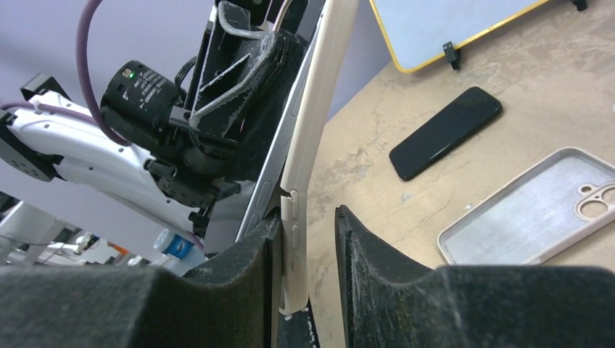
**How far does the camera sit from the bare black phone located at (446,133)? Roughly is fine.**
It's 401 mm away.

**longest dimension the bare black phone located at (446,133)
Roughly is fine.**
Probably 145 mm.

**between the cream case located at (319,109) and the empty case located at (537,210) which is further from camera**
the empty case

